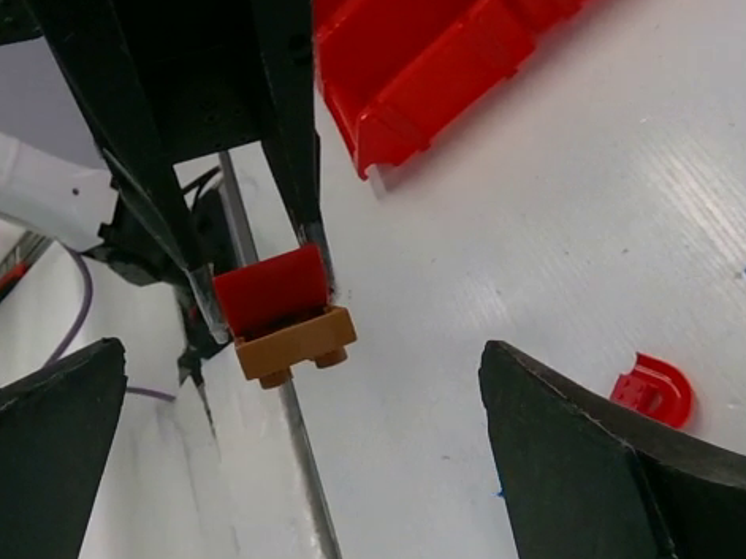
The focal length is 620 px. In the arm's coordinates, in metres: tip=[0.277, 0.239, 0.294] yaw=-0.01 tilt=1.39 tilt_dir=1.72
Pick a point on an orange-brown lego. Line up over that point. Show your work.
Orange-brown lego: pixel (319, 339)
Spot straight below the gripper: (648, 479)
Offset right in the picture ≈ -0.005 m
Offset up in the picture ≈ 0.008 m
Picture right, in the arm's axes = (cos(yaw), sin(yaw)) = (cos(-0.01), sin(-0.01)) = (1.000, -0.010)
Picture up, in the arm's axes = (-sin(yaw), cos(yaw)) = (0.010, 1.000)
Move = offset right · picture right + offset up · picture up = -0.005 · (1.000, -0.010) + 0.008 · (0.010, 1.000) = (-0.005, 0.008) m
Target = tip + move = (0.277, 0.239) + (-0.005, 0.008) = (0.272, 0.247) m
Distance to move = √((-0.005)² + 0.008²) = 0.009 m
Lined up to begin with (within 0.02 m)? 0.009 < 0.02, so yes
